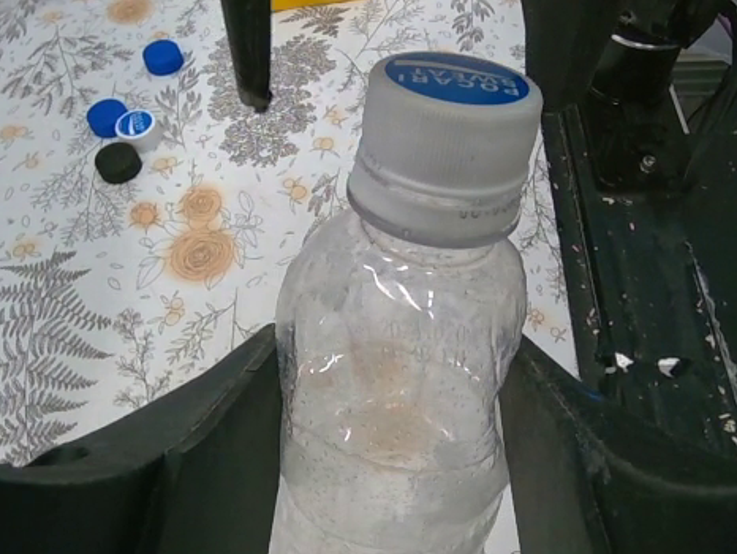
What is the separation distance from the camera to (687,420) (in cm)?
33.8

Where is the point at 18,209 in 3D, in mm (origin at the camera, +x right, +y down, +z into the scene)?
(-244, -47, 443)

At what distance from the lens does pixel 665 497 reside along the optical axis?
0.171ft

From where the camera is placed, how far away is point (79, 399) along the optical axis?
36.7cm

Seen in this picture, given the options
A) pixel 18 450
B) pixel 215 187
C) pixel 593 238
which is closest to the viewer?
pixel 18 450

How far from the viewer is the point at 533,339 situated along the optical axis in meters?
0.37

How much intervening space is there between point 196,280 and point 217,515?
0.32 metres

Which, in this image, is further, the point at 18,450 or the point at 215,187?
the point at 215,187

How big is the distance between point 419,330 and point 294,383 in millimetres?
29

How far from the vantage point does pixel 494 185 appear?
0.333ft

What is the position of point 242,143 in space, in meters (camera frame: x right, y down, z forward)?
(-0.092, -0.099, 0.461)

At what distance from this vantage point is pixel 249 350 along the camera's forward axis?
0.13 meters

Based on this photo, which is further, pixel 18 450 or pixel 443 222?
pixel 18 450

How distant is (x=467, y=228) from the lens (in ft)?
0.35

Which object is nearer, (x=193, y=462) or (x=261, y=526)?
(x=193, y=462)

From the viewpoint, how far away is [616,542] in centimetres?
6.5

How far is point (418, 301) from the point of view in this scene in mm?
113

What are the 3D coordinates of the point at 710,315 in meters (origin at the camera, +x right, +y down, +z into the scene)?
(0.209, 0.024, 0.365)

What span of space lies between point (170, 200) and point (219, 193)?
0.03 meters

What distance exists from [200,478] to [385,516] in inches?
2.06

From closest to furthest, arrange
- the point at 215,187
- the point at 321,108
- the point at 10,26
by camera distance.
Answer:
the point at 215,187, the point at 321,108, the point at 10,26

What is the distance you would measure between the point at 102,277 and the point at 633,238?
34.8cm

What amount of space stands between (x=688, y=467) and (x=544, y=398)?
0.104ft
